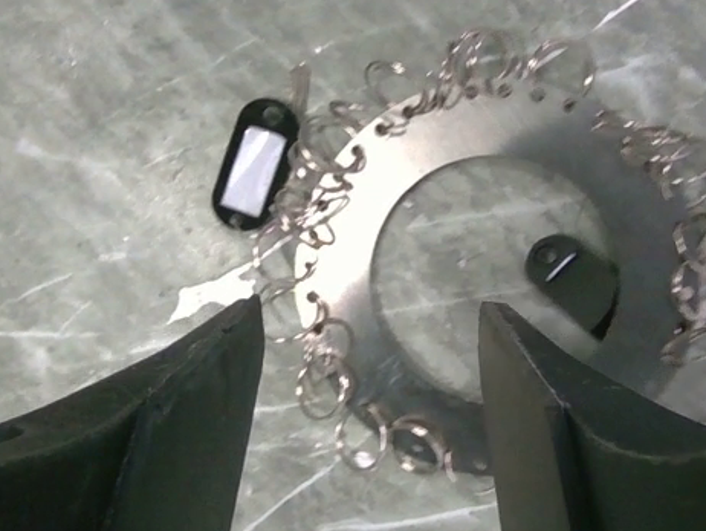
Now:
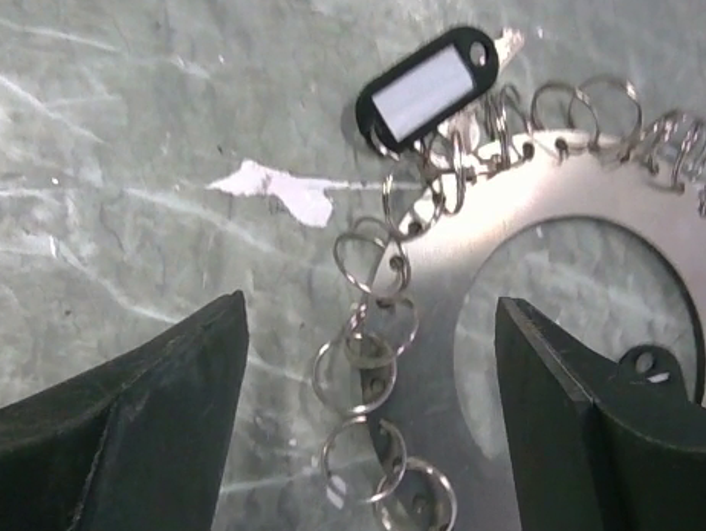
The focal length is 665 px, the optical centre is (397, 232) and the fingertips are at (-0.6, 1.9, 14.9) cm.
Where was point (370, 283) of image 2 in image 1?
[301, 321]
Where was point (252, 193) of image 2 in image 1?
[197, 309]
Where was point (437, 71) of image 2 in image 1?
[252, 148]
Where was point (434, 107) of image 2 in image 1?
[269, 174]
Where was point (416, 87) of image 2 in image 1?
[246, 170]
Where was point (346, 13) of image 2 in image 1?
[176, 148]
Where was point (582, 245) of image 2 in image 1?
[450, 190]
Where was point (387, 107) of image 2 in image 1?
[236, 198]
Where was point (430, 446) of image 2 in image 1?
[404, 405]
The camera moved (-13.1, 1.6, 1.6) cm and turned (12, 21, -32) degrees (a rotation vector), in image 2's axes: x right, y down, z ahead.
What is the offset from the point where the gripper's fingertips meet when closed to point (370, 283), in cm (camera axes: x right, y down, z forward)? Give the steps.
Match in image 1: (301, 321)
Lens distortion: small
Without the rotation = (301, 321) rotated by (-12, -21, 32) degrees = (-58, 332)
Parallax in x = -58 - 370 = -428 px
Pixels from centre = -58 - 397 = -455 px
Depth = (focal length × move right - pixels from centre × move ahead) / parallax = (665 × (-13.1) - (-455) × 1.6) / (-428) = (-8711.5 - (-728)) / (-428) = -7983.5 / (-428) = 18.7 cm
Right of the camera = (x - centre x) × depth / focal length = (370 - 397) × 18.7 / 665 = -0.8 cm
Down from the camera = (y - centre y) × depth / focal length = (283 - 232) × 18.7 / 665 = 1.4 cm
Offset = (right, down, depth) - fingertips = (-0.8, 1.4, 18.7) - (-0.6, 1.9, 14.9) = (-0.2, -0.5, 3.8) cm
Would the fingertips close on that exact spot? no
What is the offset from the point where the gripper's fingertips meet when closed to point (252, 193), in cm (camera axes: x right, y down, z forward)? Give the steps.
Match in image 1: (197, 309)
Lens distortion: small
Without the rotation = (197, 309) rotated by (-12, -21, 32) degrees = (-175, 253)
Parallax in x = -175 - 252 = -427 px
Pixels from centre = -175 - 397 = -572 px
Depth = (focal length × move right - pixels from centre × move ahead) / parallax = (665 × (-13.1) - (-572) × 1.6) / (-427) = (-8711.5 - (-915.2)) / (-427) = -7796.3 / (-427) = 18.3 cm
Right of the camera = (x - centre x) × depth / focal length = (252 - 397) × 18.3 / 665 = -4.0 cm
Down from the camera = (y - centre y) × depth / focal length = (193 - 232) × 18.3 / 665 = -1.1 cm
Offset = (right, down, depth) - fingertips = (-4.0, -1.1, 18.3) - (-0.6, 1.9, 14.9) = (-3.4, -3.0, 3.4) cm
Would the fingertips close on that exact spot? no
